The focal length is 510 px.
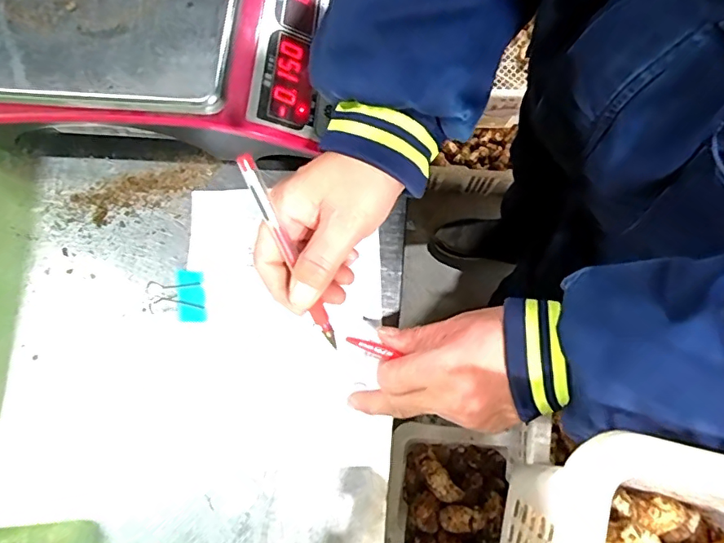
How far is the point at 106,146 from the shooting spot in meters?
0.421

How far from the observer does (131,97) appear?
323mm

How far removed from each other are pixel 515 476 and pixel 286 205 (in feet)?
0.702

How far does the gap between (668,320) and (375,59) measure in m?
0.197

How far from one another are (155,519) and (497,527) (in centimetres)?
34.3

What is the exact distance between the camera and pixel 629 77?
30.0cm

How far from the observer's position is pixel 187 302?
15.04 inches

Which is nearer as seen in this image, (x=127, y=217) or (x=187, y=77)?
(x=187, y=77)

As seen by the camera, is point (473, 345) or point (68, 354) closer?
point (473, 345)

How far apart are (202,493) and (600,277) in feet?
0.964

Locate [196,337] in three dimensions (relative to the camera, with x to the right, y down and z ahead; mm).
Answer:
(-124, 50, 384)

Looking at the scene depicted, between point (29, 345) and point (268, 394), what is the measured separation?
188mm

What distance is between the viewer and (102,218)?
16.30 inches

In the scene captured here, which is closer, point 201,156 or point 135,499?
point 135,499

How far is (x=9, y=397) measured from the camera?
1.228 ft

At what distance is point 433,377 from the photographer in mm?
295

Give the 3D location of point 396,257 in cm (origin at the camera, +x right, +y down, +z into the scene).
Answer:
(2.7, -1.1, 40.3)

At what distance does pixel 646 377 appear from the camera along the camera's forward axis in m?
0.238

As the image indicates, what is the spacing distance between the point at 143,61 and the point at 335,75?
5.34 inches

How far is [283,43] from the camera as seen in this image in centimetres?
37.3

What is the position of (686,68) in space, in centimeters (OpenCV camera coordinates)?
(17.1, -10.7, 27.1)

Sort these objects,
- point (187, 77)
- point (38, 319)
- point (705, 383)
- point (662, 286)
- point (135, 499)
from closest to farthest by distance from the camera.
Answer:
1. point (705, 383)
2. point (662, 286)
3. point (187, 77)
4. point (135, 499)
5. point (38, 319)

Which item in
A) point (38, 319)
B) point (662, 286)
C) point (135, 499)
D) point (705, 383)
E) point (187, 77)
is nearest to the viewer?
point (705, 383)
